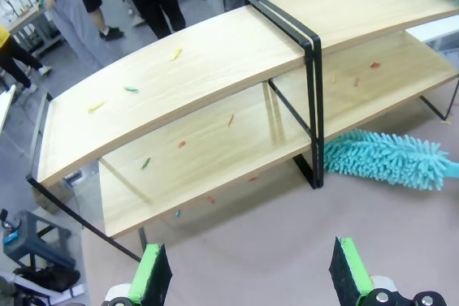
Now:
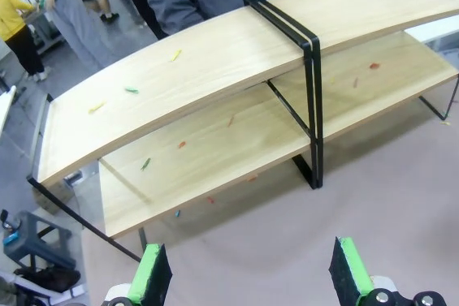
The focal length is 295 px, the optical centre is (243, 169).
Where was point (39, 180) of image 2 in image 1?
[38, 180]
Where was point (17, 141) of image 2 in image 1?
[17, 141]
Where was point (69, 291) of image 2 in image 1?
[69, 291]
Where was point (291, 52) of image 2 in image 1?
[292, 51]
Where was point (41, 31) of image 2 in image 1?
[41, 30]
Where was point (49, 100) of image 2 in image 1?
[48, 99]
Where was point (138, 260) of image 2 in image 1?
[138, 260]
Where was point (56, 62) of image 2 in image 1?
[56, 61]
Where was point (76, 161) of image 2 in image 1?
[76, 160]
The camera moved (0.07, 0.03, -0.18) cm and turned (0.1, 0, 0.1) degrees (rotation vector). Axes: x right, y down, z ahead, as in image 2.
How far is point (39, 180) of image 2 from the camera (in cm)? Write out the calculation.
In image 1: (38, 180)
Lens distortion: too large to triangulate
Depth by eye ≈ 33.7 cm
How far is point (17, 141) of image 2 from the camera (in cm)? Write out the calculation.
In image 1: (17, 141)
Lens distortion: too large to triangulate
Depth by eye ≈ 249.4 cm
